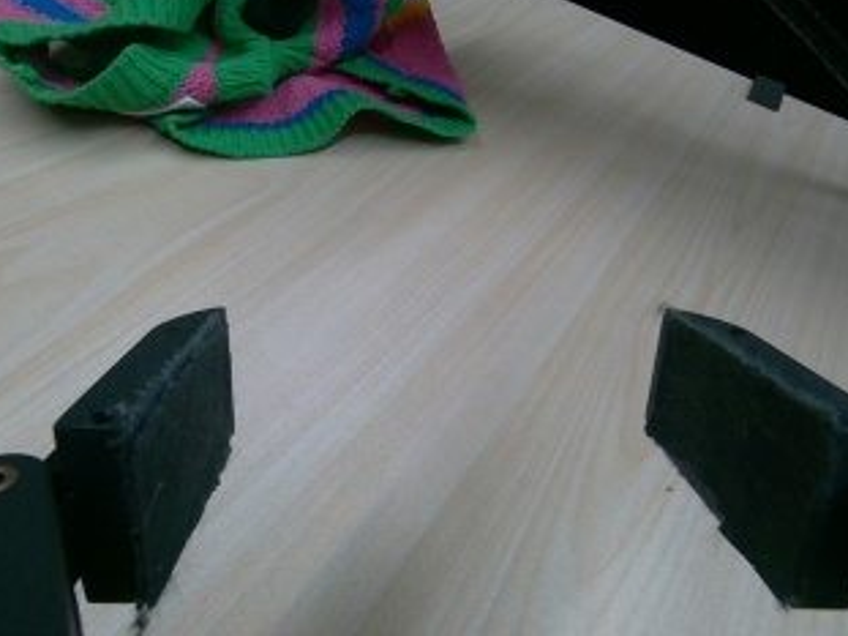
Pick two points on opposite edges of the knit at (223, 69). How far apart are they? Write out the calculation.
Physical span ≈ 19.2 cm
Edge pixels: (6, 69), (453, 69)
Apparent span = 453 − 6 = 447 px
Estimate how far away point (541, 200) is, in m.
0.261
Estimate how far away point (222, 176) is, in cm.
23.2
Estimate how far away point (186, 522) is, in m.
0.080
